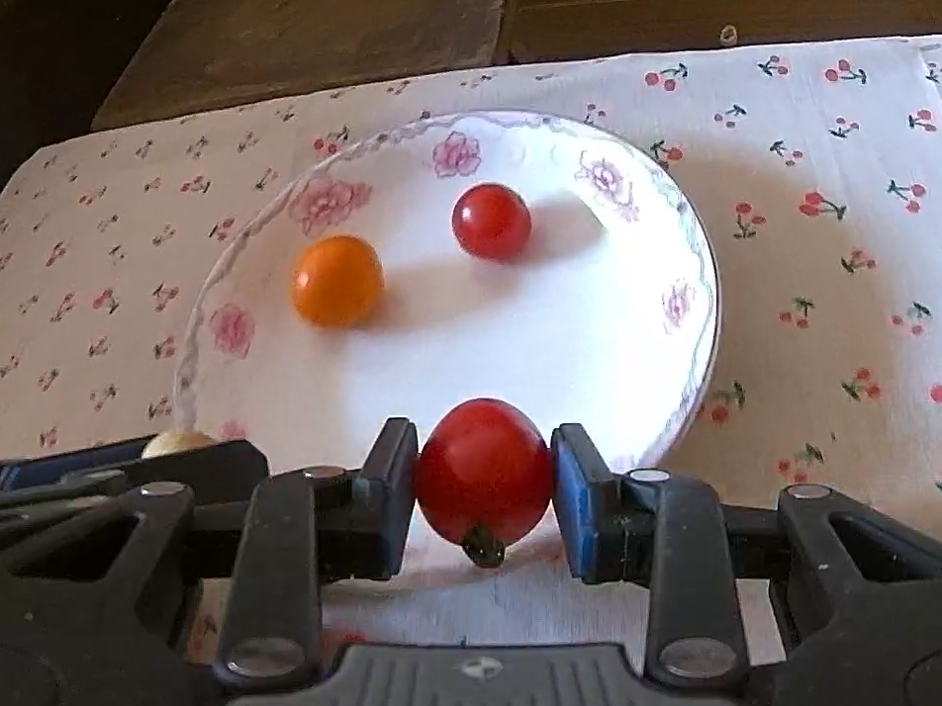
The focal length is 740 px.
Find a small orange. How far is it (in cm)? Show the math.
Position in the image: (337, 279)
Opposite edges: (291, 281), (383, 281)
Span in the image = 383 − 291 = 92 px
Physical span ≈ 3.4 cm
Distance = focal length × physical span / span in the image = 740 × 3.4 / 92 = 27.3 cm
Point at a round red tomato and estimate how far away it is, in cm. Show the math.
Position in the image: (486, 471)
Opposite edges: (435, 530), (533, 423)
Span in the image = √((533 − 435)² + (530 − 423)²) = 145 px
Physical span ≈ 2.7 cm
Distance = focal length × physical span / span in the image = 740 × 2.7 / 145 = 13.8 cm
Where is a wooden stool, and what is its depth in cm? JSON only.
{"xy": [431, 2], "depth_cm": 41.3}
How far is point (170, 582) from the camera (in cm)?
7.3
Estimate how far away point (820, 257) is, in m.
0.25
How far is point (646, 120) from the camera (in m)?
0.31
